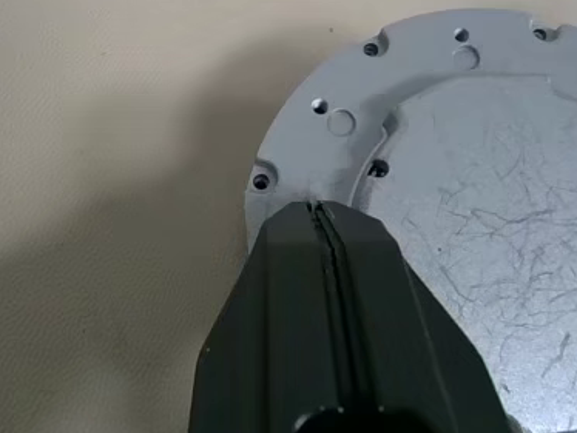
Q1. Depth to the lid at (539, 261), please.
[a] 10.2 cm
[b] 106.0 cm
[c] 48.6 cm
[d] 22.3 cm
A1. [a] 10.2 cm

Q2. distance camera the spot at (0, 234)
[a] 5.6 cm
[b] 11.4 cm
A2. [b] 11.4 cm

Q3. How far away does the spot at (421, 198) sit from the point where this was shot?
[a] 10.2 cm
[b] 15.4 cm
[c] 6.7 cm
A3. [a] 10.2 cm

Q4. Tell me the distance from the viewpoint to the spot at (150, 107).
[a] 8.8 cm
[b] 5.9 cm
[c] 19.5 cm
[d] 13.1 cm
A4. [d] 13.1 cm

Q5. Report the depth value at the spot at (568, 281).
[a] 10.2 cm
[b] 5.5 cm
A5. [a] 10.2 cm

